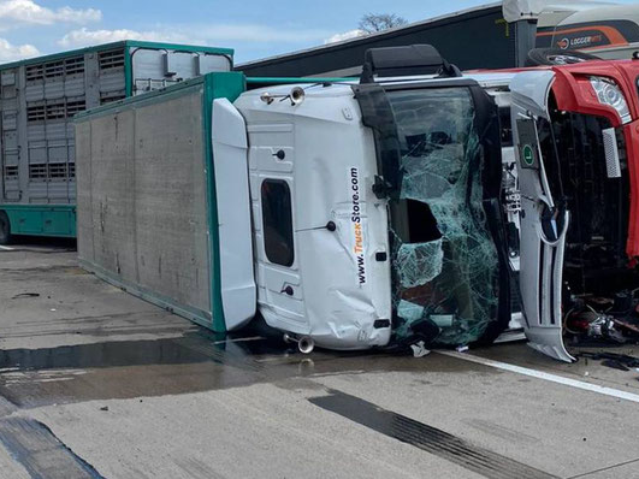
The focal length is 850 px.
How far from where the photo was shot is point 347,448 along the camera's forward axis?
5.17 metres

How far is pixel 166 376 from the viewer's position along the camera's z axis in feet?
23.0

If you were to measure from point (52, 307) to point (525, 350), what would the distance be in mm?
5807

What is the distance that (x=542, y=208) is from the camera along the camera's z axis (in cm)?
708

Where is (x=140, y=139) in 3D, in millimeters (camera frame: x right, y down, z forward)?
(-2139, -1198, 10121)

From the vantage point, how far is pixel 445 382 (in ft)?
21.9

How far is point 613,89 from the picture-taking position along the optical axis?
7.26m

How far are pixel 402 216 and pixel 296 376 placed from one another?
1632mm

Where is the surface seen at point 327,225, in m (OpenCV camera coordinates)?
(0.07, -0.12, 7.19)

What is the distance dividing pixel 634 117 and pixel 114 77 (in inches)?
406

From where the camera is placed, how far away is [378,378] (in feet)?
22.3

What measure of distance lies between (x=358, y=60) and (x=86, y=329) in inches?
316

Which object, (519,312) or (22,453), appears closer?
(22,453)

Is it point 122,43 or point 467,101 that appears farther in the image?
point 122,43

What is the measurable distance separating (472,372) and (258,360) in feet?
6.14

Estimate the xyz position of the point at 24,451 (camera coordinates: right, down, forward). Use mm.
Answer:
(-1778, 1281, 5107)

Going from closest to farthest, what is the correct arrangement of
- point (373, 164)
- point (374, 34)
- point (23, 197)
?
point (373, 164)
point (374, 34)
point (23, 197)

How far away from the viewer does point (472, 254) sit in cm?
742

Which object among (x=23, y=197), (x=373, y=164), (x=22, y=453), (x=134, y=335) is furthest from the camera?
(x=23, y=197)

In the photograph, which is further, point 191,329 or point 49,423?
point 191,329

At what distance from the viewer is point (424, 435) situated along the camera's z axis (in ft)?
17.8

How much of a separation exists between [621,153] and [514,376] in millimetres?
2148

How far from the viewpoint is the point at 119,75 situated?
15.1 m
